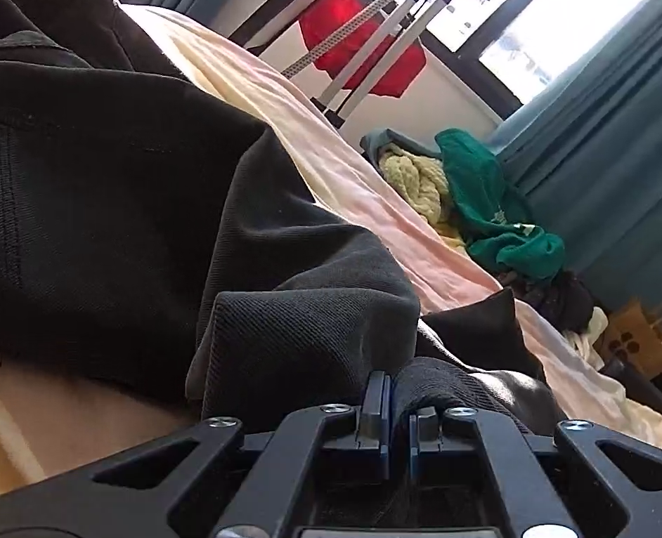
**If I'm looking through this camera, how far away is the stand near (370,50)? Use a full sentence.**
The estimated depth of the stand near (370,50) from the camera is 1.344 metres.

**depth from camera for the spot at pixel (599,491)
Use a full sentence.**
The spot at pixel (599,491) appears at a camera distance of 0.068 metres.

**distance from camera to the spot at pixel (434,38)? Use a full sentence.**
The spot at pixel (434,38) has a depth from the camera of 1.832 metres.

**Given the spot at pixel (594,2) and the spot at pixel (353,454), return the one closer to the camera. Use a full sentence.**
Of the spot at pixel (353,454) and the spot at pixel (594,2), the one nearer the lens is the spot at pixel (353,454).

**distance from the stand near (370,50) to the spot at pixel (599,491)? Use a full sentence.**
The vector from the stand near (370,50) to the spot at pixel (599,491) has a length of 1.423 metres.

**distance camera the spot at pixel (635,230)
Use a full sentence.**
The distance from the camera to the spot at pixel (635,230) is 1.863 metres.

